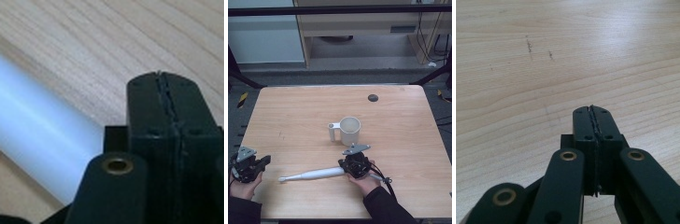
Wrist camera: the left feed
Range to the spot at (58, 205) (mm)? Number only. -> 115
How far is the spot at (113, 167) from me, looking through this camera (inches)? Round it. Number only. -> 3
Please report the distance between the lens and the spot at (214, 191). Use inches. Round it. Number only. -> 3
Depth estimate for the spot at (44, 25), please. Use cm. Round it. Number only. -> 16
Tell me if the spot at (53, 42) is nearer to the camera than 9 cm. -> no
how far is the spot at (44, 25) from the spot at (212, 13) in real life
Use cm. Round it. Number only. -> 7
